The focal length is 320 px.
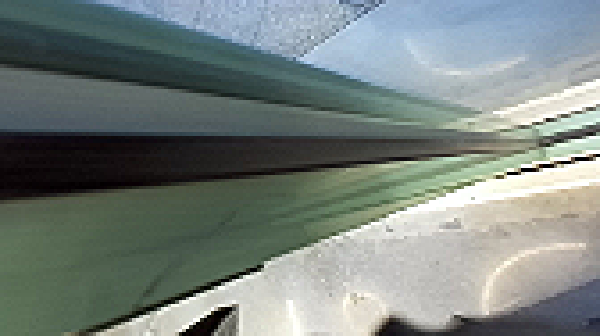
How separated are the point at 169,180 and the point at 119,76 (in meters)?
0.056

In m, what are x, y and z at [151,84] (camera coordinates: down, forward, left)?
(-0.040, 0.152, 0.069)

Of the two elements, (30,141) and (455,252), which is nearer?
(30,141)

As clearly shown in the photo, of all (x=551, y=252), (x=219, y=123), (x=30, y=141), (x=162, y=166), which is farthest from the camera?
(x=551, y=252)

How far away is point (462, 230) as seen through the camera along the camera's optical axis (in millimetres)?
919

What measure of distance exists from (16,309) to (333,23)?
110.1 cm

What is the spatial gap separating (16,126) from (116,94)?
41 mm

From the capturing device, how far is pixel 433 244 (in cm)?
97.6

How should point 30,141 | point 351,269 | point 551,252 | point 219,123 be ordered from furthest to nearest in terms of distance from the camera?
1. point 351,269
2. point 551,252
3. point 219,123
4. point 30,141

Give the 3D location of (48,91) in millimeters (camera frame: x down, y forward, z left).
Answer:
(-27, 113, 89)

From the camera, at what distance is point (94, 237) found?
0.133 metres

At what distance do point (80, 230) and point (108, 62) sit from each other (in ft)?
0.240

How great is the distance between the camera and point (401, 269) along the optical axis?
1.049m

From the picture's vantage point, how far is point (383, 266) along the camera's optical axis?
3.570 feet

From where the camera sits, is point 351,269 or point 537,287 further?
point 351,269

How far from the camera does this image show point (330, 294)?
1.242 meters

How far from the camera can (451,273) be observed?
3.126ft

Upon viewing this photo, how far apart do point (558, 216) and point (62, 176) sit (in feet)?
3.229

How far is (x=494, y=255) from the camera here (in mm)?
879

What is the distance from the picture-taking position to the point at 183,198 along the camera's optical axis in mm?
157

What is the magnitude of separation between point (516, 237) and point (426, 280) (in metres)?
0.289

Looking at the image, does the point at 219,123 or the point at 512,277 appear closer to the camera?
the point at 219,123

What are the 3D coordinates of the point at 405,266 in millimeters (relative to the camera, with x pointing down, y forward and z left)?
(319, 1041, -344)
